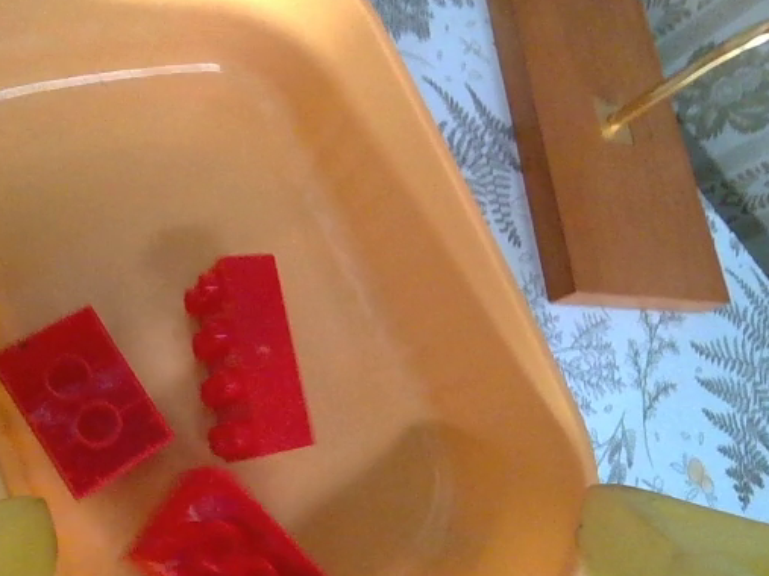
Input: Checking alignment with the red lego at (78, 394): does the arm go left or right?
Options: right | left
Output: left
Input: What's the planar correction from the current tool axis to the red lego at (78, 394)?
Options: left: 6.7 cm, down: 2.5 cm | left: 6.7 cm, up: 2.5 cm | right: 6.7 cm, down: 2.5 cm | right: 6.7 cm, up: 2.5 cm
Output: left: 6.7 cm, down: 2.5 cm
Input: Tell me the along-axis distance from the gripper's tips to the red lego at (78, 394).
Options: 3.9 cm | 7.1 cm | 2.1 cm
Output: 7.1 cm
